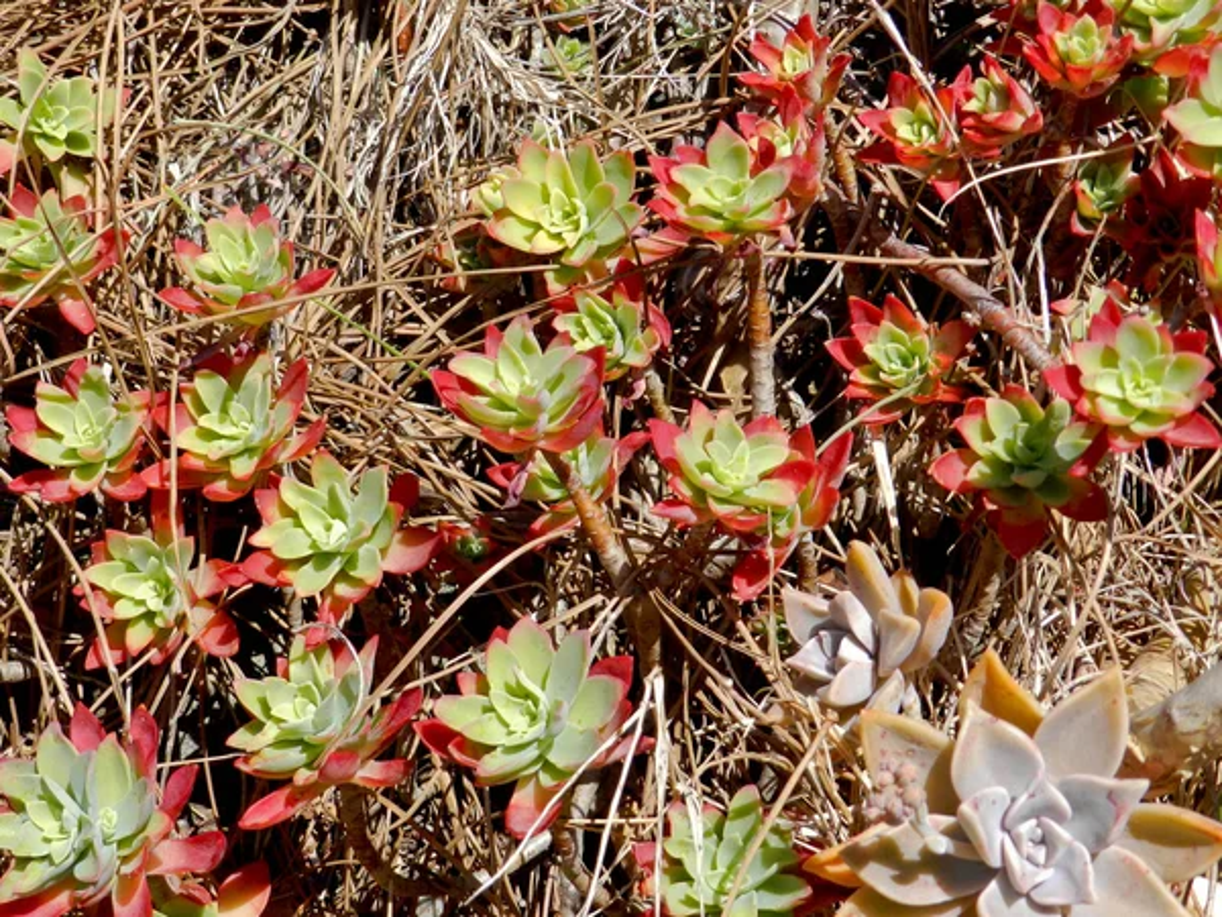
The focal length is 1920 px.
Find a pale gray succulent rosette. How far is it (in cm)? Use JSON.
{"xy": [866, 636], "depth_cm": 57.2}
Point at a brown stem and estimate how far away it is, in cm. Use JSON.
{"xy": [960, 290], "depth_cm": 66.8}
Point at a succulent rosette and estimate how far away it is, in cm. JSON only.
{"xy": [534, 718], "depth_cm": 58.6}
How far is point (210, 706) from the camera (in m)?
0.71
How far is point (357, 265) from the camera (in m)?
0.75
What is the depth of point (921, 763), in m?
0.54
